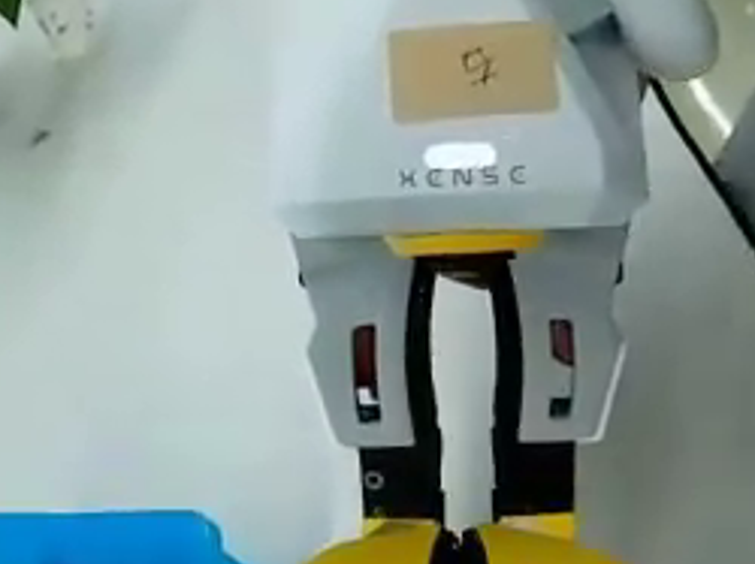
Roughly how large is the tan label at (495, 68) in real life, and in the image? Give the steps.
Actual span: about 2.5 cm
Opposite edges: (389, 77), (555, 64)
Span in the image = sqrt((555 - 389)^2 + (77 - 64)^2) = 167 px
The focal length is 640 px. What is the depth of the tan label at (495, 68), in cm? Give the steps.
Depth = focal length * actual span / span in the image = 640 * 2.5 / 167 = 9.6 cm
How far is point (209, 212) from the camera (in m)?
0.364
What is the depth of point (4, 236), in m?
0.382
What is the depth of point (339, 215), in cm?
9.7
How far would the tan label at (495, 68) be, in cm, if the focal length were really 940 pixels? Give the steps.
Depth = focal length * actual span / span in the image = 940 * 2.5 / 167 = 14.1 cm
